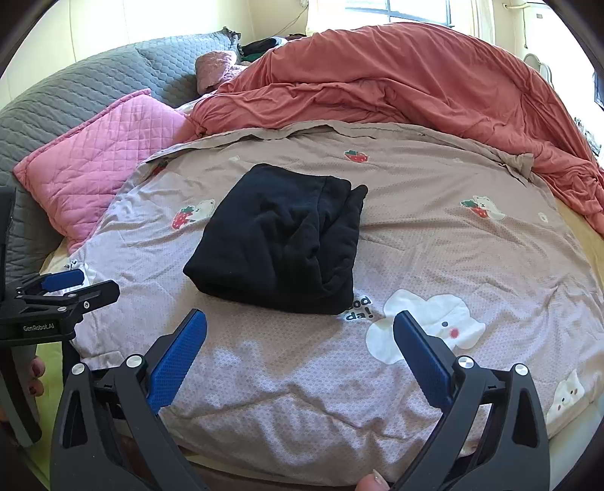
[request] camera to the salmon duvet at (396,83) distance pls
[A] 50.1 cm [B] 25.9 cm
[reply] [A]
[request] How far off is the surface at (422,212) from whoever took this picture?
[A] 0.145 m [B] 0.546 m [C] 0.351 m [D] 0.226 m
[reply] [C]
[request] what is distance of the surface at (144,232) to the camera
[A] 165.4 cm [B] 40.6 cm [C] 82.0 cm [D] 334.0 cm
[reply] [B]
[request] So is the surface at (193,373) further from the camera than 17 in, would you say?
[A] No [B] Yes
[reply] [A]
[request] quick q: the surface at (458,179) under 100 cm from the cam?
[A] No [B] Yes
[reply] [B]
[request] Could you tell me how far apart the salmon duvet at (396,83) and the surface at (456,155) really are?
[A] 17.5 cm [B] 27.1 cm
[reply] [B]
